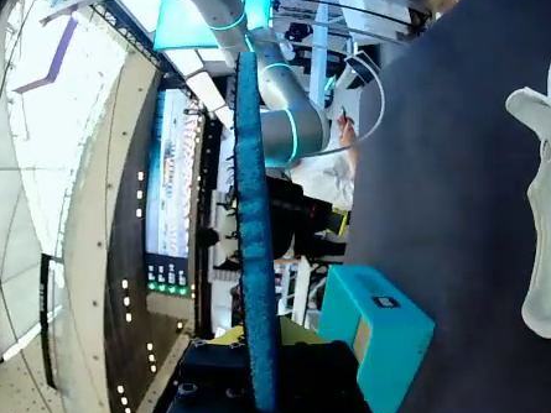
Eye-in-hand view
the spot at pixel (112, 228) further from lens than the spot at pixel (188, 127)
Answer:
no
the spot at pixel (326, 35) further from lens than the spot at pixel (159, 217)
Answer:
no
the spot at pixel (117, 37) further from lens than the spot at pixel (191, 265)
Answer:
no
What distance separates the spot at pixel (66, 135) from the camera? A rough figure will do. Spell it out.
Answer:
three hundred fifty-five centimetres
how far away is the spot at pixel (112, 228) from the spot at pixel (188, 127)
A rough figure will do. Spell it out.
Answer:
three hundred fifteen centimetres
